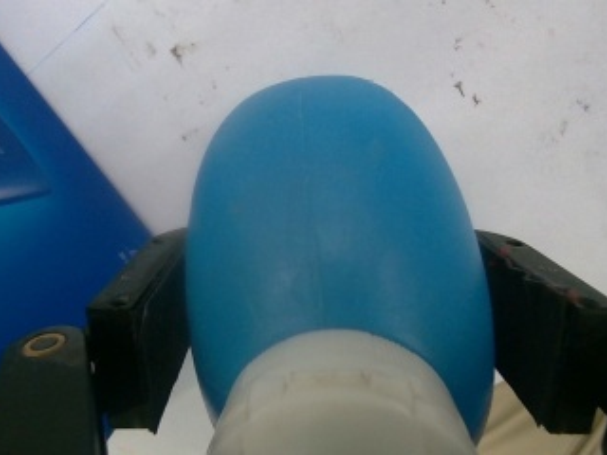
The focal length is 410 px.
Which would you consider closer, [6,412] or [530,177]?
[6,412]

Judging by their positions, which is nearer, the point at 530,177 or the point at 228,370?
the point at 228,370

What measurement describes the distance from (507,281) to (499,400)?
14.95 inches

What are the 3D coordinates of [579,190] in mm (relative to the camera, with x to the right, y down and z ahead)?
(144, -19, 218)

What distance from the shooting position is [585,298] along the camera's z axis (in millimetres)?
72

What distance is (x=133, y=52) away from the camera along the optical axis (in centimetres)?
20.9

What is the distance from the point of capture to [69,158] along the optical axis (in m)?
0.209

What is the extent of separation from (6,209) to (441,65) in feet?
0.666

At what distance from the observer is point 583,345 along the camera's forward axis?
72mm

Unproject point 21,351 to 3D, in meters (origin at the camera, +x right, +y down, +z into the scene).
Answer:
(-0.046, 0.020, 0.065)

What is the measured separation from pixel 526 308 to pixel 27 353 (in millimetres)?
91

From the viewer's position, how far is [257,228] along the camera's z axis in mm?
78

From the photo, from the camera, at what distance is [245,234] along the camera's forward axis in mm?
79

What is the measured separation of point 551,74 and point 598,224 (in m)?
0.084

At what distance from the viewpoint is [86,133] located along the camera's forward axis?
0.729 ft

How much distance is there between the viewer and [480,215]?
22.4 centimetres

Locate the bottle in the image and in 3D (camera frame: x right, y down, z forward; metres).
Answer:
(338, 256), at (0.006, 0.005, 0.074)

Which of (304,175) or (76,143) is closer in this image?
(304,175)

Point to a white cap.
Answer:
(342,402)
